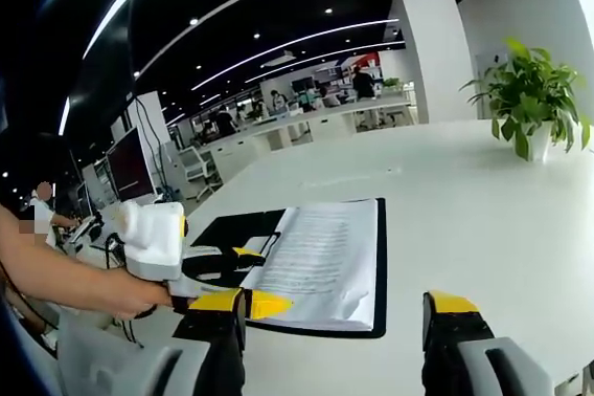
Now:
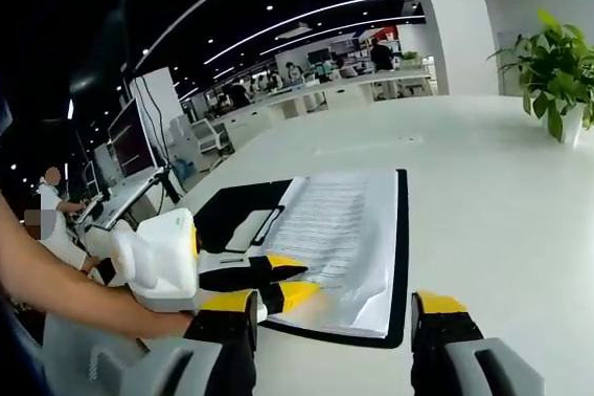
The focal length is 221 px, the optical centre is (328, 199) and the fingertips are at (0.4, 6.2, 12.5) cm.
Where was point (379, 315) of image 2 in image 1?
[365, 313]
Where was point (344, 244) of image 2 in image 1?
[333, 260]
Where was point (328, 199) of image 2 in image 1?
[318, 225]
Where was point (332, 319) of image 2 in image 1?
[324, 317]
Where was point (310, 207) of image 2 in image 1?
[302, 232]
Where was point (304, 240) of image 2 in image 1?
[299, 258]
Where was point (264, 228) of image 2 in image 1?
[264, 251]
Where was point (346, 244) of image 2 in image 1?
[334, 260]
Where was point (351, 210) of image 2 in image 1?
[338, 233]
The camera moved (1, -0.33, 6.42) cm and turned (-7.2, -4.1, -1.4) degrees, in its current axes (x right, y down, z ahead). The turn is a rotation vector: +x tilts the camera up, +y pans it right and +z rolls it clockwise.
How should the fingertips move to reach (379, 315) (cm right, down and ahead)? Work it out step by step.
Match in image 1: (365, 313)
Lens distortion: large, but it has little effect on this depth
Without the rotation = (365, 313) rotated by (7.2, 4.1, 1.4) degrees = (377, 282)
Shift in y = 282 - 315 = -33 px
Pixels from centre = 282 - 199 = 83 px
Depth = (focal length * move down - pixels from centre * move ahead) / shift = (221 * (-0.33) - 83 * 6.42) / (-33) = (-72.93 - 532.86) / (-33) = -605.79 / (-33) = 18.4 cm
Right of the camera: about 4.7 cm
Down from the camera: about 10.9 cm
From the fingertips = (right, down, depth) - fingertips = (4.7, 10.9, 18.4) - (0.4, 6.2, 12.5) = (4.3, 4.7, 5.9) cm
Between the fingers? no
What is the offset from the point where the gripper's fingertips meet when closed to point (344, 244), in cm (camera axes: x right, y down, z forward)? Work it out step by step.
Match in image 1: (333, 260)
Lens distortion: too large to triangulate
Depth: about 27.2 cm
Right of the camera = (x - centre x) * depth / focal length = (344 - 328) * 27.2 / 221 = 2.0 cm
Down from the camera = (y - centre y) * depth / focal length = (244 - 199) * 27.2 / 221 = 5.5 cm
From the fingertips = (right, down, depth) - fingertips = (2.0, 5.5, 27.2) - (0.4, 6.2, 12.5) = (1.6, -0.7, 14.7) cm
Between the fingers? no
